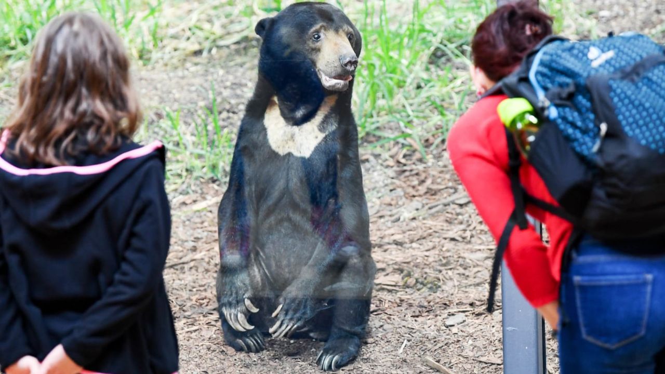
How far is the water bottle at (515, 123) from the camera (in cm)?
1227.3
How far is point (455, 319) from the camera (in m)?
13.611
